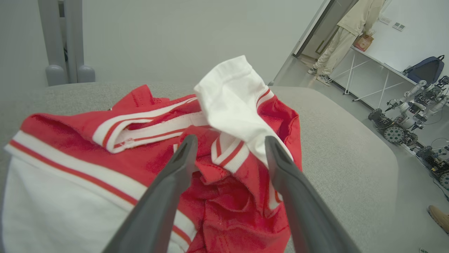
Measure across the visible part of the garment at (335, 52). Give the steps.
Actual size: about 29.6 cm
Endpoints: (327, 47), (343, 57)
Apparent size = sqrt((343 - 327)^2 + (57 - 47)^2) = 19 px
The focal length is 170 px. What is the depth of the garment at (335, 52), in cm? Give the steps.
Depth = focal length * actual size / apparent size = 170 * 29.6 / 19 = 264.8 cm
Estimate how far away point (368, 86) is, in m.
2.878
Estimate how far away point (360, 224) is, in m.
0.276
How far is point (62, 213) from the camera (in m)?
0.096
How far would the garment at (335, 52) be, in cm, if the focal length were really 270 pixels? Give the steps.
Depth = focal length * actual size / apparent size = 270 * 29.6 / 19 = 420.6 cm
